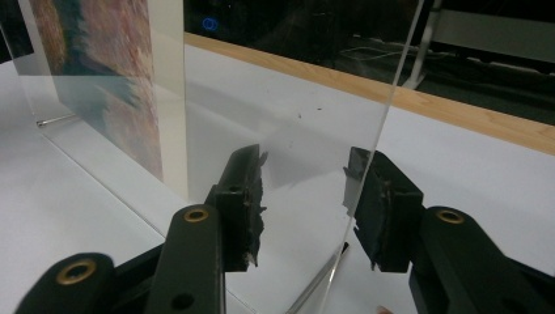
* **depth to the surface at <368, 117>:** 0.074 m
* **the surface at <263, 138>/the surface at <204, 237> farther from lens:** The surface at <263, 138>
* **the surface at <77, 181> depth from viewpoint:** 0.247 m
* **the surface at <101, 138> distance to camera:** 0.292 m
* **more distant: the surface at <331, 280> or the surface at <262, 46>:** The surface at <331, 280>
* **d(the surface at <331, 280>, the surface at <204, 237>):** 0.136 m
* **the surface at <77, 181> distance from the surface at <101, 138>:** 0.061 m
